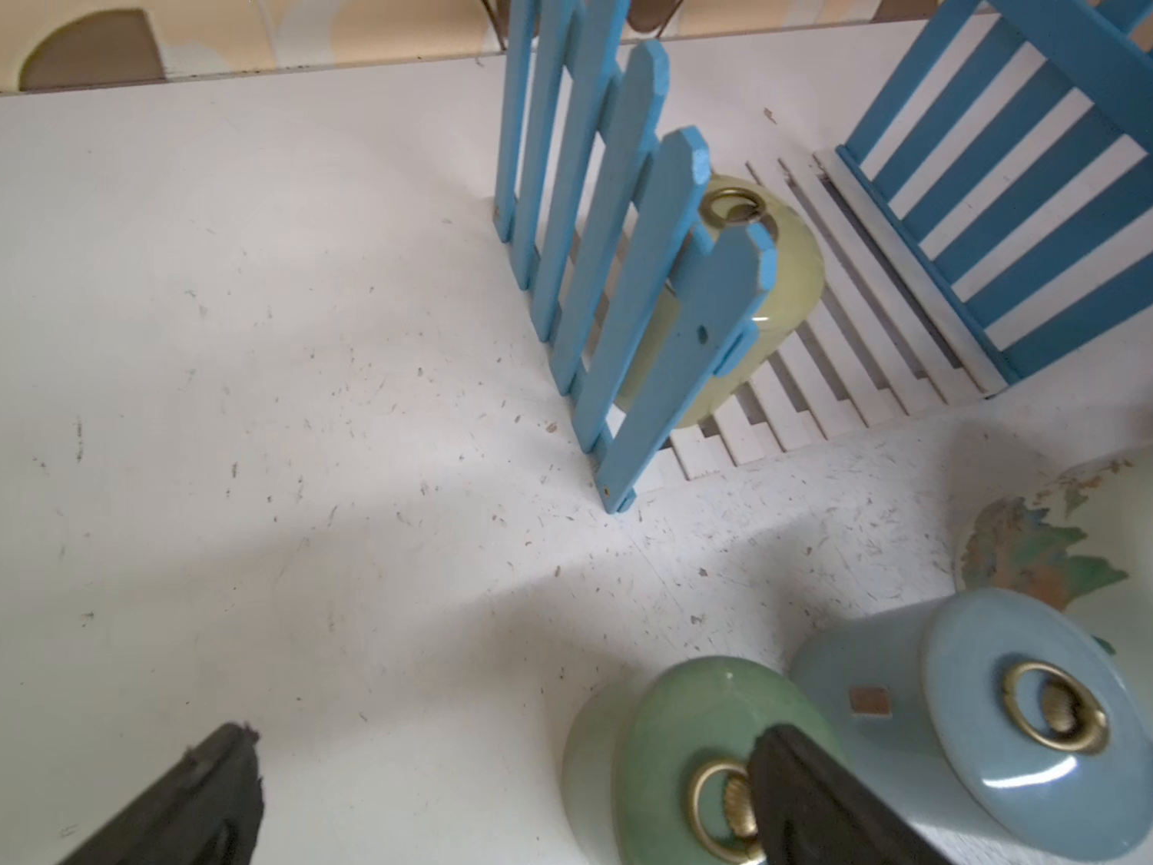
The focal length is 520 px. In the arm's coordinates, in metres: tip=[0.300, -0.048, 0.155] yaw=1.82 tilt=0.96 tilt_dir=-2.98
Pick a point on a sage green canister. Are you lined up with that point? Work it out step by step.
Sage green canister: at (662, 737)
Where the gripper would land if lowered straight down: (470, 747)
Error right in the picture ~ 0.052 m
Error up in the picture ~ 0.002 m
Picture right, in the arm's axes = (cos(yaw), sin(yaw)) = (cos(1.82), sin(1.82)) = (-0.247, 0.969)
Picture up, in the arm's axes = (-sin(yaw), cos(yaw)) = (-0.969, -0.247)
Move = error right * picture right + error up * picture up = 0.052 * (-0.247, 0.969) + 0.002 * (-0.969, -0.247) = (-0.015, 0.050) m
New position = tip + move = (0.300, -0.048) + (-0.015, 0.050) = (0.285, 0.002) m
Distance to move = sqrt((-0.015)**2 + 0.050**2) = 0.052 m
Lined up (within 0.02 m)? 0.052 >= 0.02, so no
